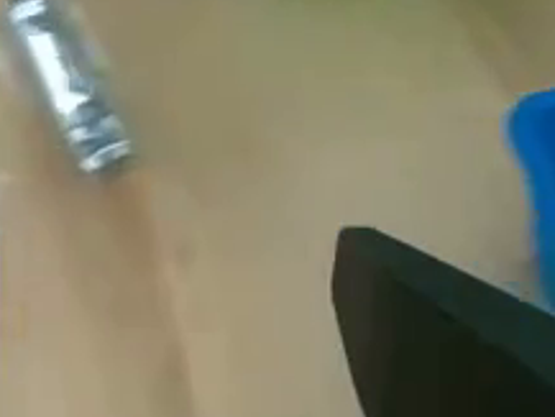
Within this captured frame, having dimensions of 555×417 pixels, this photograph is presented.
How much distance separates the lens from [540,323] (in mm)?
84

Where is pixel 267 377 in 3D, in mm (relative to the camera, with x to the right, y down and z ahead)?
(-4, 41, 216)

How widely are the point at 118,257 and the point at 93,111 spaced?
1.77 inches

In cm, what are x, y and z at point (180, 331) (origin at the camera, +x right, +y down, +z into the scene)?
(-2.6, 3.2, 22.0)

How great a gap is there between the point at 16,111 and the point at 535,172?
0.502 ft

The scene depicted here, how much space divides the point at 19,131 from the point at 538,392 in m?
0.206

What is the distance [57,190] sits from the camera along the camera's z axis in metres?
0.239

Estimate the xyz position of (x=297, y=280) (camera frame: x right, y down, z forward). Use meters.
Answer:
(0.004, 0.018, 0.227)

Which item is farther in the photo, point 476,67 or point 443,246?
point 476,67

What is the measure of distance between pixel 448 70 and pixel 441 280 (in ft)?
0.567

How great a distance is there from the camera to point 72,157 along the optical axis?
24.4 cm

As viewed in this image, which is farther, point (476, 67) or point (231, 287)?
point (476, 67)

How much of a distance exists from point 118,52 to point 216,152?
0.050 meters

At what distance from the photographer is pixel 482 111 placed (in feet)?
0.816

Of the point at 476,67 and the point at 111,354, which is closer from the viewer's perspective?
the point at 111,354

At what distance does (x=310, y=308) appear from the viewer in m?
0.223

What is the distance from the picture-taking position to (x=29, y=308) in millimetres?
223

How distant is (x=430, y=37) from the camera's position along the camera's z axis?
0.855ft

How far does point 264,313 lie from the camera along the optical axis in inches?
8.77

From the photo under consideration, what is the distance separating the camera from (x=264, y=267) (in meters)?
0.228

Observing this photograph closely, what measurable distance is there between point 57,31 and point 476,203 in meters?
0.136
